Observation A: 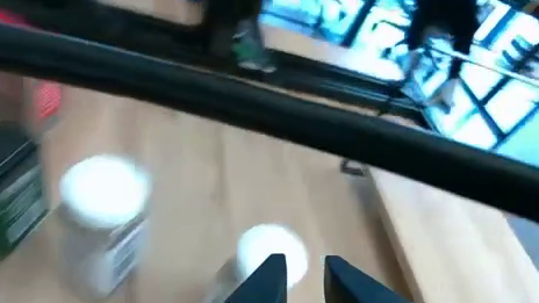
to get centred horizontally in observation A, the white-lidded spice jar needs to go right.
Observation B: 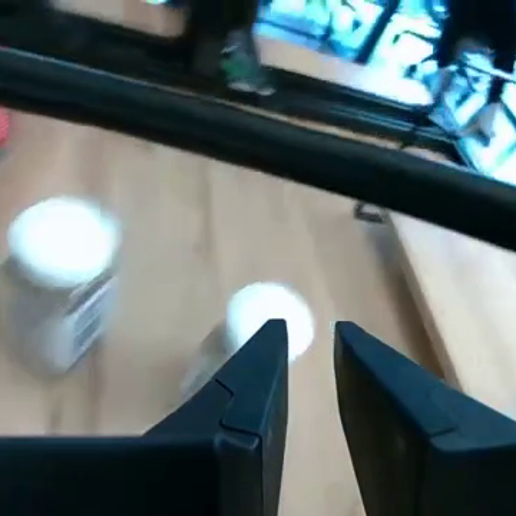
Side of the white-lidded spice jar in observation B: left.
